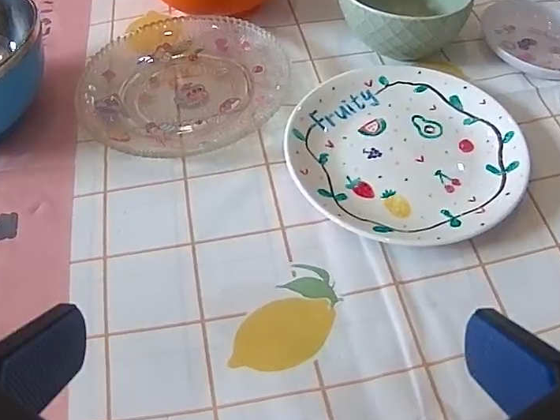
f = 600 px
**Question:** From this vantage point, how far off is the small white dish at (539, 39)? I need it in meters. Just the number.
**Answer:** 0.419

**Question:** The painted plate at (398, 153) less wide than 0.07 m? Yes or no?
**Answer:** No.

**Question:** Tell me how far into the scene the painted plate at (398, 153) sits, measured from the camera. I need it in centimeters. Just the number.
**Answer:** 34.0

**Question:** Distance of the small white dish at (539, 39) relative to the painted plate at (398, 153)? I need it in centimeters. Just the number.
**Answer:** 17.9

